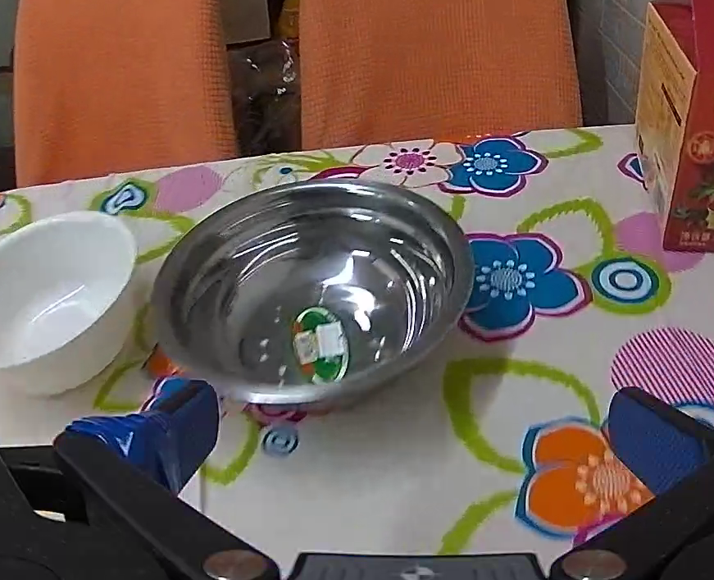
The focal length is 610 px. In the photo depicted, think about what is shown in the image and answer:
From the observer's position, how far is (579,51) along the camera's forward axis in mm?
1076

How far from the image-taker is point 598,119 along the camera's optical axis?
1.040m

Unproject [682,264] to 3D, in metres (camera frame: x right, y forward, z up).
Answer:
(0.179, 0.305, 0.012)

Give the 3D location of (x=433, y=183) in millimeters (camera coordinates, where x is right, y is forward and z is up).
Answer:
(49, 389, 69)

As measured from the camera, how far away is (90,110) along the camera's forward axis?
31.86 inches

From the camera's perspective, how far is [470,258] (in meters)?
0.264

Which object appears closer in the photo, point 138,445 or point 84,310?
point 138,445

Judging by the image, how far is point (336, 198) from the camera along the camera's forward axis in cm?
30.9

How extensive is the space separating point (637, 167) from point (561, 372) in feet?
0.617

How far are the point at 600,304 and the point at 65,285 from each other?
0.297m

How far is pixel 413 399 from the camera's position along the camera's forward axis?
0.268 metres

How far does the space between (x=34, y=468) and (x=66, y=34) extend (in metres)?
0.870

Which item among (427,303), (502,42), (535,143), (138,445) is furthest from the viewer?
(502,42)

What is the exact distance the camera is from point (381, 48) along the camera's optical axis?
2.519ft

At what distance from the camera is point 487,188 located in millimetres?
378

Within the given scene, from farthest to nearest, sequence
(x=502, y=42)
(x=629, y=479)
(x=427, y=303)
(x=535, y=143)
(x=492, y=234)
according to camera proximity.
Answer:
1. (x=502, y=42)
2. (x=535, y=143)
3. (x=492, y=234)
4. (x=427, y=303)
5. (x=629, y=479)

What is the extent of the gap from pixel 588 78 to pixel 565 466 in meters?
1.014

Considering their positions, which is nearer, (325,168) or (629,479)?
(629,479)

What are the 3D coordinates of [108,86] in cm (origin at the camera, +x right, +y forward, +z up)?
(-36.1, 78.9, 28.0)

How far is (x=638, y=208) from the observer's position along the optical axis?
1.134 feet

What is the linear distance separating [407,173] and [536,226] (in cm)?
9.9

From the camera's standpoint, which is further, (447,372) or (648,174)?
(648,174)

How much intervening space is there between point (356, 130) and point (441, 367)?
590 millimetres
